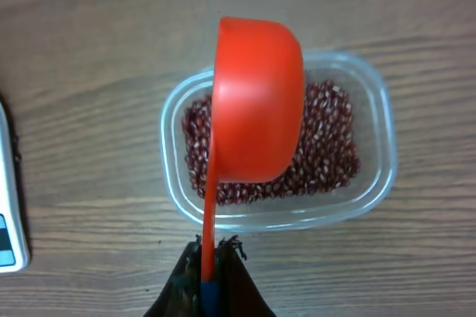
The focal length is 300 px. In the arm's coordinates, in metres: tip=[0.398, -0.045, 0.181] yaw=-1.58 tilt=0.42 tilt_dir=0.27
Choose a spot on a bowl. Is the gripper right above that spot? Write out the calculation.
Bowl: pixel (336, 70)
Spot straight below the gripper: (241, 188)
Error right in the image: about 0.067 m
Error up in the image: about 0.088 m
Image right, in the arm's axes = (cos(yaw), sin(yaw)) = (cos(-1.58), sin(-1.58)) = (-0.009, -1.000)
Image up, in the arm's axes = (-sin(yaw), cos(yaw)) = (1.000, -0.009)
Move = error right * image right + error up * image up = 0.067 * (-0.009, -1.000) + 0.088 * (1.000, -0.009) = (0.087, -0.068) m
Goal = tip + move = (0.398, -0.045) + (0.087, -0.068) = (0.485, -0.113) m
Distance to move = sqrt(0.087^2 + (-0.068)^2) = 0.110 m
Lined up (within 0.02 m)? 0.110 >= 0.02, so no
